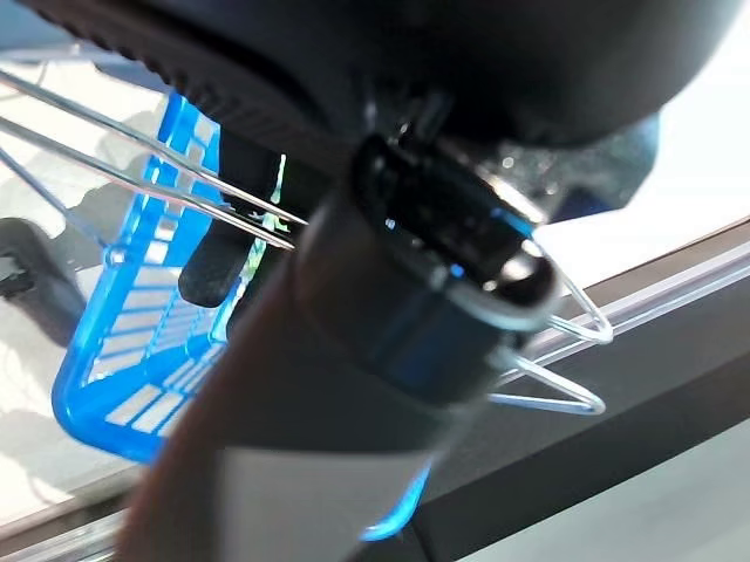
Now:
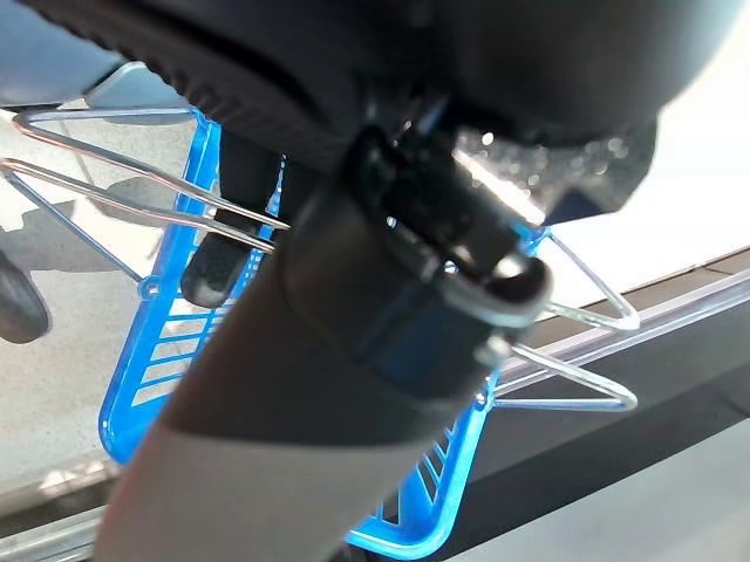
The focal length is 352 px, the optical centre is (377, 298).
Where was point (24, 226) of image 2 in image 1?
[67, 229]
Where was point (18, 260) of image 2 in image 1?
[65, 262]
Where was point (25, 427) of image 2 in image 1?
hidden
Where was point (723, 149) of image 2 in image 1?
out of view
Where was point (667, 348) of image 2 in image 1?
[728, 302]
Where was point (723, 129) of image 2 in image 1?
out of view
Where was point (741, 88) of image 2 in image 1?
out of view
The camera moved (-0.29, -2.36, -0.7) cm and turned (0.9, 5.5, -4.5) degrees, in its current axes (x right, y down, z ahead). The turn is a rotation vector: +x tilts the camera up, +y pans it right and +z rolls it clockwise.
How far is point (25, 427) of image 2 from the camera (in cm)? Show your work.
Match in image 1: hidden, so can't triangulate
Estimated depth: about 43.3 cm
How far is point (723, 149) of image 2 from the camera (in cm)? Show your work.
Match in image 1: out of view, so can't triangulate
Estimated depth: about 57.6 cm
